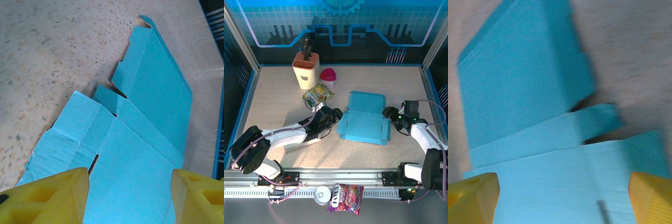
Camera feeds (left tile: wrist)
- the blue card at pixel <141, 140> approach depth from the fingertips: 13.1 centimeters
- the blue card at pixel <141, 140> L/R of the jaws: right
